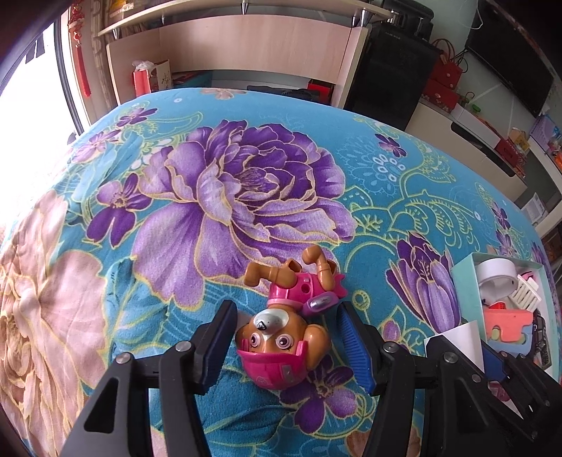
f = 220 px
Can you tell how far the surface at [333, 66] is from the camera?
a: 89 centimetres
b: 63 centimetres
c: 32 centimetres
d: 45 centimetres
a
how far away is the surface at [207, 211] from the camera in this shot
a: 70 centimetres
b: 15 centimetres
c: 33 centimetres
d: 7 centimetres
b
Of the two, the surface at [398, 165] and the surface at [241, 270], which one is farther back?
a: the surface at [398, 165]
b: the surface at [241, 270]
a
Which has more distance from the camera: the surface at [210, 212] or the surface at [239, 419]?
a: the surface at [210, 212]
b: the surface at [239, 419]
a
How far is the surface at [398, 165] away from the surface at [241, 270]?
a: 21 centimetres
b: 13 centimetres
a
